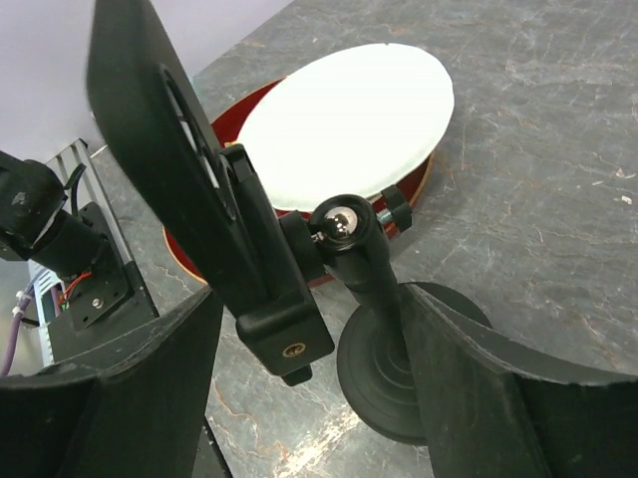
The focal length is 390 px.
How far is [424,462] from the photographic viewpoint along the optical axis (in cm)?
24.3

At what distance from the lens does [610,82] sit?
34.6 cm

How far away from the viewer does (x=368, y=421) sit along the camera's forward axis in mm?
263

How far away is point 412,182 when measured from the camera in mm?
333

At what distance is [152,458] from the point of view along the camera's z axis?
0.279 ft

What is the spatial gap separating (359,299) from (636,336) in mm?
192

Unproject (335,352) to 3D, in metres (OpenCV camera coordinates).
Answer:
(0.014, 0.087, 0.303)

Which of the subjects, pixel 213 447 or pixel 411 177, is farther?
pixel 411 177

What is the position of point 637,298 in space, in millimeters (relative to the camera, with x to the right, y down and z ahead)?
(207, 38, 249)

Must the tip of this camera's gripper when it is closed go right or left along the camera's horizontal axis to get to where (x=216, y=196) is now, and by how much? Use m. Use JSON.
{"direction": "left", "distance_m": 0.021}

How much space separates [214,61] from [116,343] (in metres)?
0.658

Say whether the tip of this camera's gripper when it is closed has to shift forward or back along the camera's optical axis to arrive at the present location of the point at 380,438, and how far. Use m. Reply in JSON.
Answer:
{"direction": "forward", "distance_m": 0.110}

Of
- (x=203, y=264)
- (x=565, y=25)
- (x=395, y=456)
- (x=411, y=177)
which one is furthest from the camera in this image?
(x=565, y=25)

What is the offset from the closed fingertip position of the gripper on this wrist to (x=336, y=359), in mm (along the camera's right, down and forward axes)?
(17, 72, 150)

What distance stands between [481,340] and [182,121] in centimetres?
8.3

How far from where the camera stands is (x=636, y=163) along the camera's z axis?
0.977 feet

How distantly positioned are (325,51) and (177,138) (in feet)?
1.732

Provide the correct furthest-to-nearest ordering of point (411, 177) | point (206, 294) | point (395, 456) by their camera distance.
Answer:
1. point (411, 177)
2. point (395, 456)
3. point (206, 294)

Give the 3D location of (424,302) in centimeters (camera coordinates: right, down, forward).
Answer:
(3.4, 2.0, 12.3)

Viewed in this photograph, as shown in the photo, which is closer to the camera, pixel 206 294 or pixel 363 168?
pixel 206 294

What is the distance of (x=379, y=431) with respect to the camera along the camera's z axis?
0.848ft

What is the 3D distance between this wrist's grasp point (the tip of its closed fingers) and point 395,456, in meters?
0.165

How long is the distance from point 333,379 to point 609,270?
0.208 metres

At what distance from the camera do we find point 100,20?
0.273 ft

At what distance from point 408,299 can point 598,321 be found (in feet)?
0.614

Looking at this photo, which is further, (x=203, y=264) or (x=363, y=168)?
(x=363, y=168)

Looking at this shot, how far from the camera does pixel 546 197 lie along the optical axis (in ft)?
1.014
